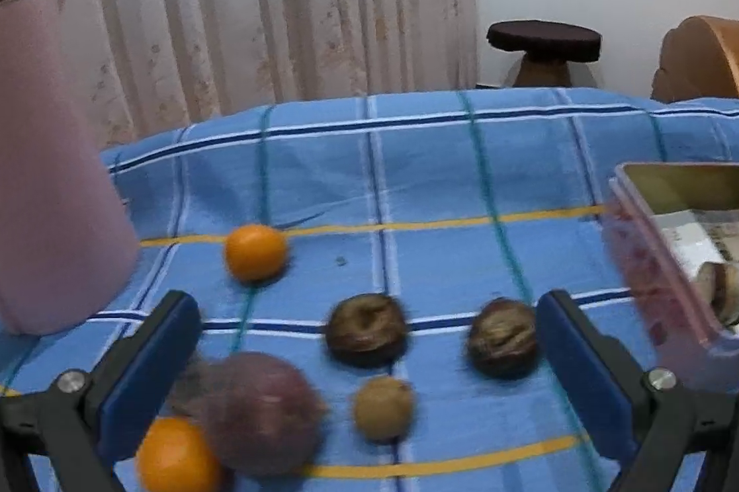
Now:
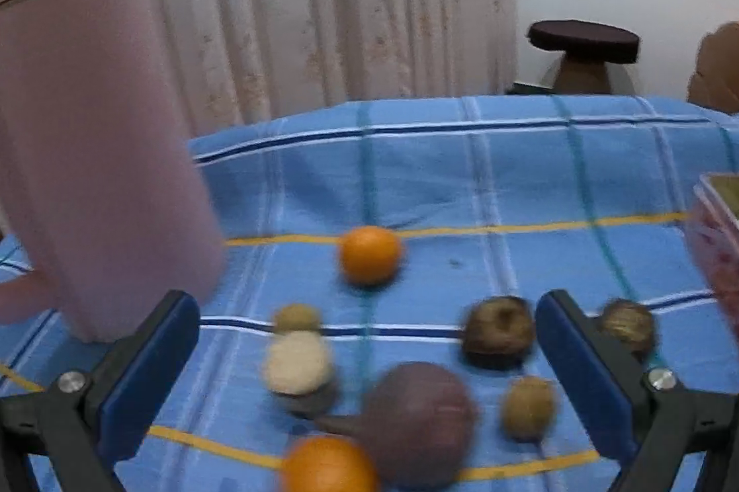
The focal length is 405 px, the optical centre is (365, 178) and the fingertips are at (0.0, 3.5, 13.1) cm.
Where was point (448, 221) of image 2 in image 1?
[341, 219]
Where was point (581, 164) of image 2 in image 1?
[484, 159]
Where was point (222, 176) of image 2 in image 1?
[139, 182]
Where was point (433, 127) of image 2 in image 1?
[330, 127]
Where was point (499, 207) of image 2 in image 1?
[391, 205]
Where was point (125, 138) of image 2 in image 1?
[35, 148]
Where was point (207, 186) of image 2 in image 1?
[121, 192]
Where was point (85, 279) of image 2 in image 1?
[8, 275]
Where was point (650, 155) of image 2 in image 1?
[563, 147]
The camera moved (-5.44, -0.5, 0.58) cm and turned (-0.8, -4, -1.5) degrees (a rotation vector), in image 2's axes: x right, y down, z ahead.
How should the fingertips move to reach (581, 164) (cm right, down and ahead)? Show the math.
Match in image 1: (484, 159)
Lens distortion: too large to triangulate
Estimated depth ≈ 26.4 cm
Right of the camera ≈ 15.7 cm
Down from the camera ≈ -1.0 cm
Offset = (right, down, depth) - fingertips = (15.7, -1.0, 26.4) - (0.0, 3.5, 13.1) = (15.7, -4.5, 13.3) cm
Between the fingers? no
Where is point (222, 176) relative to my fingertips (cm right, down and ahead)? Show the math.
Match in image 1: (139, 182)
Lens distortion: too large to triangulate
Estimated depth ≈ 31.6 cm
Right of the camera ≈ -11.7 cm
Down from the camera ≈ -0.2 cm
Offset = (right, down, depth) - fingertips = (-11.7, -0.2, 31.6) - (0.0, 3.5, 13.1) = (-11.7, -3.7, 18.5) cm
Between the fingers? no
